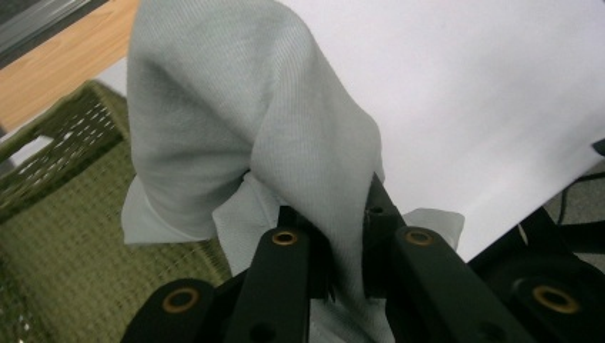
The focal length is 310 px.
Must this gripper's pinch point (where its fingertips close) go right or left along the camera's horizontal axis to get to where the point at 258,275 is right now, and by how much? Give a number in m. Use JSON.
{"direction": "left", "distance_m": 0.019}

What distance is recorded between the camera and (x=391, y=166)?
418 millimetres

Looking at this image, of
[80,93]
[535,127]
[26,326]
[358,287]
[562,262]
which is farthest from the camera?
[562,262]

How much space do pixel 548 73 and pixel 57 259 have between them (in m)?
0.708

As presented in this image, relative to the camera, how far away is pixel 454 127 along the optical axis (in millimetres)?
423

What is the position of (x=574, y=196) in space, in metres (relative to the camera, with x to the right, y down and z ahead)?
(1.016, 0.092, 1.149)

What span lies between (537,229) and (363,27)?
0.461 meters

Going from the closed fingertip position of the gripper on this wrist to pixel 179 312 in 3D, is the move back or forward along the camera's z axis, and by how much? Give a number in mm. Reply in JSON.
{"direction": "back", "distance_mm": 57}

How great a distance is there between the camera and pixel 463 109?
425 mm

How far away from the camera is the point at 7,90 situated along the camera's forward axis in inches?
16.69

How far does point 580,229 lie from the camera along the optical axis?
0.596 meters

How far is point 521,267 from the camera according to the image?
46.5 centimetres

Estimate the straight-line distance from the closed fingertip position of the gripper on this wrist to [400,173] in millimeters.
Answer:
327

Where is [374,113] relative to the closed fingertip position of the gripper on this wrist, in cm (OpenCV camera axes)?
(8.8, -8.7, 30.9)

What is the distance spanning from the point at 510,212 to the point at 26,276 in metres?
0.640

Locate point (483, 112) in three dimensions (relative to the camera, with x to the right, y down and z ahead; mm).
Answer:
(249, -82, 425)

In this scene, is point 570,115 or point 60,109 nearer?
point 60,109

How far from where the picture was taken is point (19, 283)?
392 mm

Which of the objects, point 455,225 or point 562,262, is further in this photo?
point 562,262

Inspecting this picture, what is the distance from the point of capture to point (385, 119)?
1.384ft

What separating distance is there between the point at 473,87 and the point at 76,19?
1.861 feet

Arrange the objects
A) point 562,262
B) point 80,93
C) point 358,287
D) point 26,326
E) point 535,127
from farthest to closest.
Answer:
1. point 562,262
2. point 535,127
3. point 26,326
4. point 80,93
5. point 358,287

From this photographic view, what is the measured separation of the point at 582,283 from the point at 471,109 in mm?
296

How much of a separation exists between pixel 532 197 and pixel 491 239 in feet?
0.267

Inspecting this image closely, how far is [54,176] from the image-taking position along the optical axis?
15.22 inches

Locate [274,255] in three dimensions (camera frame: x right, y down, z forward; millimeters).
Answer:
(-6, 19, 70)

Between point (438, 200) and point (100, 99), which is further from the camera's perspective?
point (438, 200)
